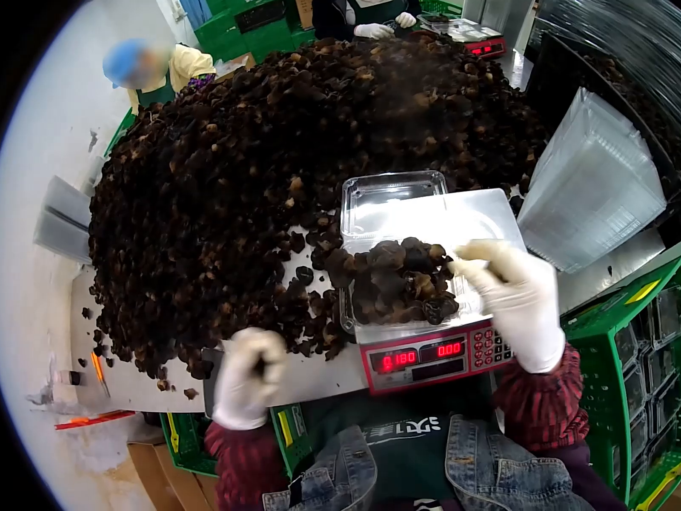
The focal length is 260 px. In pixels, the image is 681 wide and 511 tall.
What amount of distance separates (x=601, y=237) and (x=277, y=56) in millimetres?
792

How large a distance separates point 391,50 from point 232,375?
641mm

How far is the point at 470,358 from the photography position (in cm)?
36.1

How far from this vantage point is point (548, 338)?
150 mm

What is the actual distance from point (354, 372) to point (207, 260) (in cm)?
40.8

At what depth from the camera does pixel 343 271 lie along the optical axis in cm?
34.6

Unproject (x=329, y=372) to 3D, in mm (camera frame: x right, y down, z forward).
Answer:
(-26, 216, 451)

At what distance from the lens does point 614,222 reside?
223mm

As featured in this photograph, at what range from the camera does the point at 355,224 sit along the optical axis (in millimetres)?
430

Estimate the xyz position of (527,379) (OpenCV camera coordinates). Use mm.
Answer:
(174, 119, 181)

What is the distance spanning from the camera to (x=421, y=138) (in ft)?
1.53

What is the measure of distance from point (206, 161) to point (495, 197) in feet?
1.88

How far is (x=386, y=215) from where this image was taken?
434 millimetres

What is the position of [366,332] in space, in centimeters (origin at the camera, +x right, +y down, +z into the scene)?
(3.5, 11.0, 36.0)

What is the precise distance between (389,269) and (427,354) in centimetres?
16.0

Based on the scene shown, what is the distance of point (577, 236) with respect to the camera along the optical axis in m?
0.31

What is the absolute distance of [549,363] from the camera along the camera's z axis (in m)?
0.15
